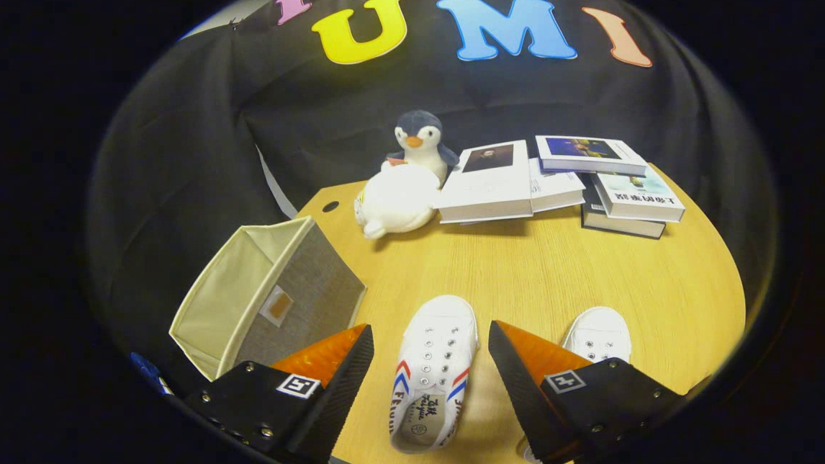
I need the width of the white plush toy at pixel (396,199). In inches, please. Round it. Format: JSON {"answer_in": 7}
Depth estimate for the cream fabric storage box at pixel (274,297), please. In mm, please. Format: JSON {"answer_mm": 194}
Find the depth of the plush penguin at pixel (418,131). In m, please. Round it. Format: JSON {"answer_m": 0.44}
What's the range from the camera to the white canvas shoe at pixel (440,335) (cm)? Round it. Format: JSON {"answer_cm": 23}
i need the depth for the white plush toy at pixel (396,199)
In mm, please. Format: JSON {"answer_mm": 416}
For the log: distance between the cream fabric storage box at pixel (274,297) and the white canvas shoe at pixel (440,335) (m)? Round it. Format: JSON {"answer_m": 0.18}
